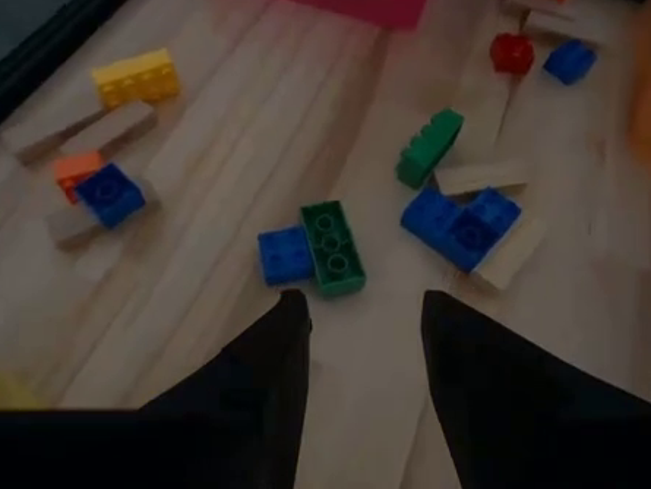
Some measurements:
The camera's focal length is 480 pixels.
Scanning the photo from the right edge inward, does the wooden block near (129, 120) show up later than the blue brick near (283, 245)? Answer: yes
To hold on to the wooden block near (129, 120) for as long as possible while panning, which way should the camera go, left or right? Answer: left
